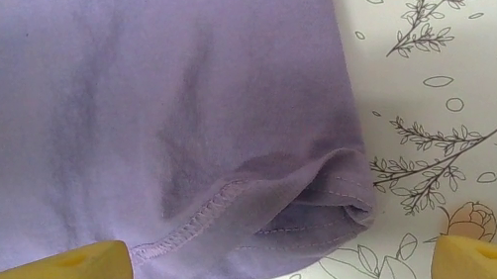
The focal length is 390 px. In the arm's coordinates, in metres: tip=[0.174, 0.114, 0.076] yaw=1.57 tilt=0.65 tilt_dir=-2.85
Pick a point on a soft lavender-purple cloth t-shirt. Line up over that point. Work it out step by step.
Soft lavender-purple cloth t-shirt: at (156, 100)
Where the gripper would land: (312, 228)
Offset right in the image ~ -0.069 m
Offset up in the image ~ 0.054 m
Image right, in the arm's axes = (cos(yaw), sin(yaw)) = (cos(1.57), sin(1.57)) = (0.001, 1.000)
Image up, in the arm's axes = (-sin(yaw), cos(yaw)) = (-1.000, 0.001)
Move = offset right * image right + offset up * image up = -0.069 * (0.001, 1.000) + 0.054 * (-1.000, 0.001) = (-0.054, -0.069) m
Goal = tip + move = (0.174, 0.114) + (-0.054, -0.069) = (0.120, 0.045) m
Distance to move = sqrt((-0.054)**2 + (-0.069)**2) = 0.088 m
Lined up to begin with (within 0.02 m)? 0.088 >= 0.02, so no
